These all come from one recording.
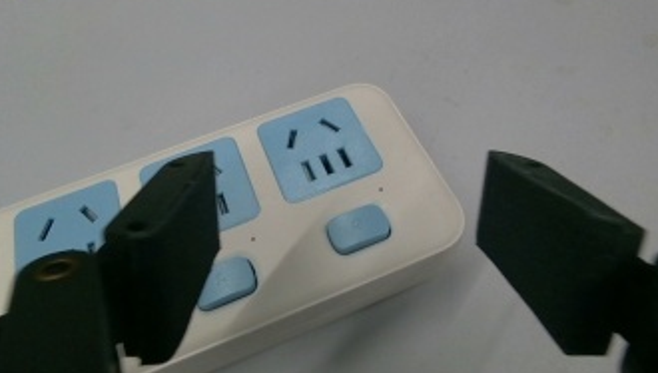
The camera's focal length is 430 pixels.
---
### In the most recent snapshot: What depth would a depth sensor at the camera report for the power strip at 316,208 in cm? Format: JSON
{"result_cm": 13.6}

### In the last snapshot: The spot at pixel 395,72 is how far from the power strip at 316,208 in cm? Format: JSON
{"result_cm": 8.7}

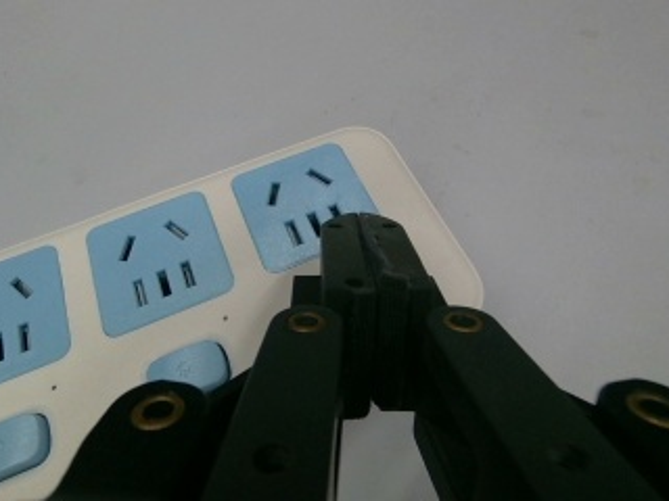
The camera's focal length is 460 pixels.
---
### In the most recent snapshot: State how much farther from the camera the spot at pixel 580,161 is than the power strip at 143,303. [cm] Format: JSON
{"result_cm": 4.7}

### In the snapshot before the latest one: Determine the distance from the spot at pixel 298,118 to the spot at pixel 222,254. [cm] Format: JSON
{"result_cm": 5.5}

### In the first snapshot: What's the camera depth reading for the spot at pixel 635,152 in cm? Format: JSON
{"result_cm": 16.7}

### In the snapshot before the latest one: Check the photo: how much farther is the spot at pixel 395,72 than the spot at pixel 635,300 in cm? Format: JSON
{"result_cm": 12.2}

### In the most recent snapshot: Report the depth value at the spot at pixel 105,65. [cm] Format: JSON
{"result_cm": 19.6}

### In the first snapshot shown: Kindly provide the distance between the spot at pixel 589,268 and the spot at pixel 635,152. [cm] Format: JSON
{"result_cm": 12.4}

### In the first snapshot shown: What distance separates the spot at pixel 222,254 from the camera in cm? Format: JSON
{"result_cm": 12.9}

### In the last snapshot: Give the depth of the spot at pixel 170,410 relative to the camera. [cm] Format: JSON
{"result_cm": 6.1}

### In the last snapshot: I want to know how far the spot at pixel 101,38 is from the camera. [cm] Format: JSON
{"result_cm": 20.5}

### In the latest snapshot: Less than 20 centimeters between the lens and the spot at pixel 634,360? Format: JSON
{"result": true}

